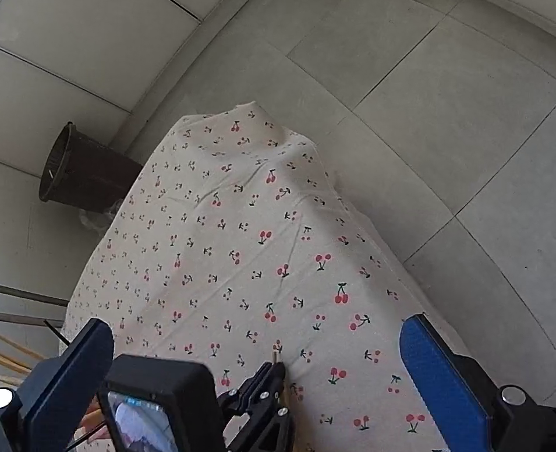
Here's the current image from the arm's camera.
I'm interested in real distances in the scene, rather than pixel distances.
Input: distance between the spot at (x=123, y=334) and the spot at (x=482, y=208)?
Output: 21.5 inches
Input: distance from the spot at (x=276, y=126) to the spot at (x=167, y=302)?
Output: 10.8 inches
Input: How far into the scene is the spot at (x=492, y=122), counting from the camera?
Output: 18.7 inches
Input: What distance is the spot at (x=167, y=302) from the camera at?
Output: 16.4 inches
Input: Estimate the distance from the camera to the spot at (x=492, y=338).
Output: 16.0 inches
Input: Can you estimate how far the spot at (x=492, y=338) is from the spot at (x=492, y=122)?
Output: 12.7 inches
